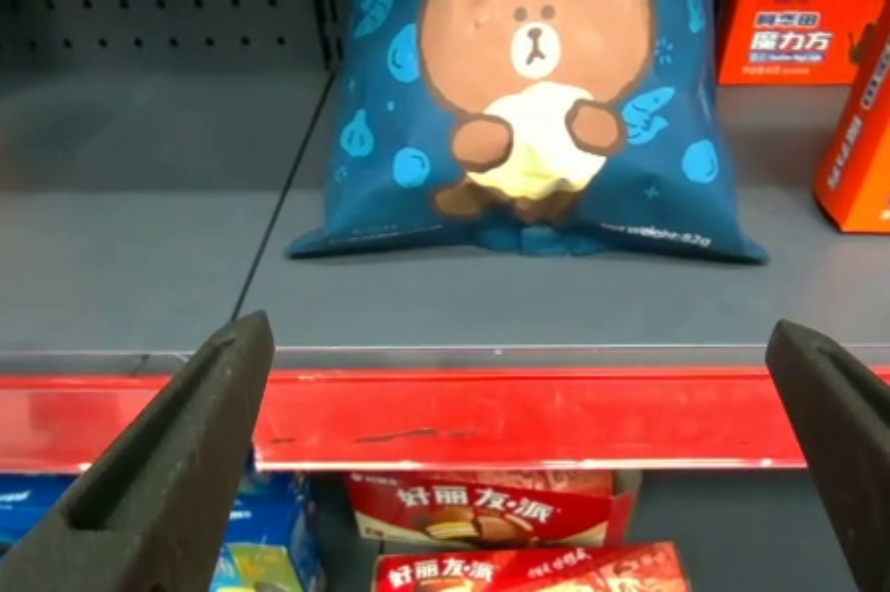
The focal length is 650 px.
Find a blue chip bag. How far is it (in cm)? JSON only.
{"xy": [532, 141], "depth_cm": 23.7}
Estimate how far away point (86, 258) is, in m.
0.293
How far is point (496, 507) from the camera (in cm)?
58.0
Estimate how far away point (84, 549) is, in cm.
7.1
